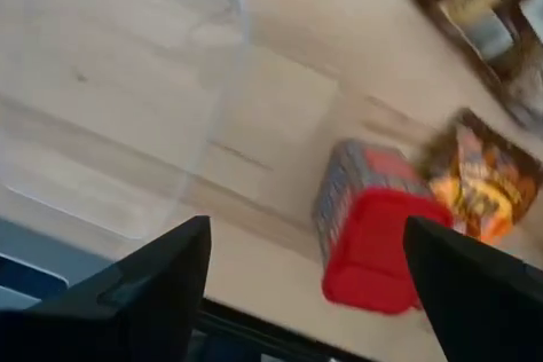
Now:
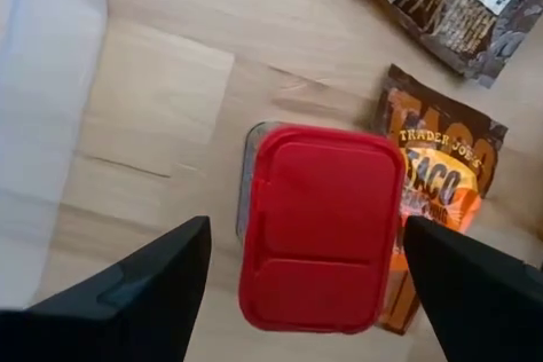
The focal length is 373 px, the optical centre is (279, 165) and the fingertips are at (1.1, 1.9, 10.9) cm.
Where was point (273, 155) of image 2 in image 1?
[364, 206]
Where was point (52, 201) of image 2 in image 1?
[186, 170]
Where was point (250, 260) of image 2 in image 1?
[333, 267]
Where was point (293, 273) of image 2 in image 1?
[360, 277]
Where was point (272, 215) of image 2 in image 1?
[354, 243]
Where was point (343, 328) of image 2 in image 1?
[384, 312]
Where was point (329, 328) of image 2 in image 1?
[375, 310]
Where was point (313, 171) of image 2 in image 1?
[388, 216]
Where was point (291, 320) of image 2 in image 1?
[352, 303]
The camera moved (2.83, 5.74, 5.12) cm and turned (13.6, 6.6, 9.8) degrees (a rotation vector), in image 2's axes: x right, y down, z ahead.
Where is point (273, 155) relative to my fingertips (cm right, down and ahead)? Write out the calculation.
Same point in image 1: (364, 206)
Lens distortion: small
Corrected for the turn = (364, 206) rotated by (-13.6, -6.6, -9.8) degrees = (337, 285)
Disparity in y = 285 − 155 = 130 px
Pixels from centre = 285 − 165 = 120 px
Depth = (focal length × move down − pixels from centre × move ahead) ÷ disparity = (373 × 5.74 − 120 × 5.12) ÷ 130 = (2141.02 − 614.4) ÷ 130 = 1526.62 ÷ 130 = 11.7 cm
Right of the camera = (x − centre x) × depth ÷ focal length = (273 − 279) × 11.7 ÷ 373 = -0.2 cm
Down from the camera = (y − centre y) × depth ÷ focal length = (155 − 165) × 11.7 ÷ 373 = -0.3 cm
From the fingertips = (right, down, depth) − fingertips = (-0.2, -0.3, 11.7) − (1.1, 1.9, 10.9) = (-1.3, -2.2, 0.8) cm
Between the fingers? no
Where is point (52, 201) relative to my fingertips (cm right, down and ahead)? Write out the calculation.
Same point in image 1: (186, 170)
Lens distortion: small
Corrected for the turn = (186, 170) rotated by (-13.6, -6.6, -9.8) degrees = (145, 283)
Disparity in x = 145 − 52 = 93 px
Pixels from centre = 145 − 279 = -134 px
Depth = (focal length × move right − pixels from centre × move ahead) ÷ disparity = (373 × 2.83 − (-134) × 5.12) ÷ 93 = (1055.59 − (-686.08)) ÷ 93 = 1741.67 ÷ 93 = 18.7 cm
Right of the camera ≈ -11.5 cm
Down from the camera ≈ 1.8 cm
From the fingertips = (right, down, depth) − fingertips = (-11.5, 1.8, 18.7) − (1.1, 1.9, 10.9) = (-12.6, -0.1, 7.8) cm
Between the fingers? no
